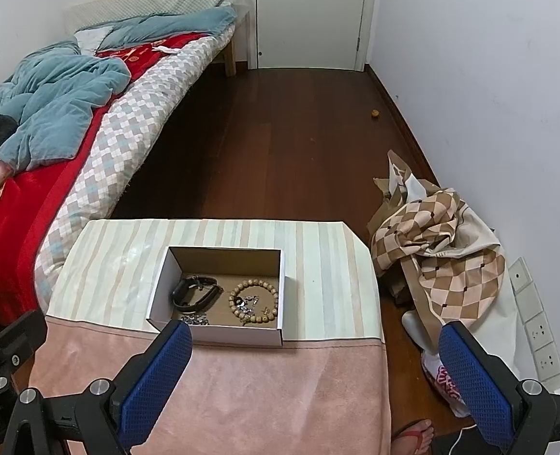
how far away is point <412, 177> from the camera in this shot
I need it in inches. About 35.9 in
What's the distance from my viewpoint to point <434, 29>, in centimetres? About 95.1 cm
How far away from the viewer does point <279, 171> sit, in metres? About 1.298 m
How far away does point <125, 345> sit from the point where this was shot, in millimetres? About 385 mm
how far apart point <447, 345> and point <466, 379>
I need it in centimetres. About 1.9 cm
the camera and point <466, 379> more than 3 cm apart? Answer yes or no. Yes
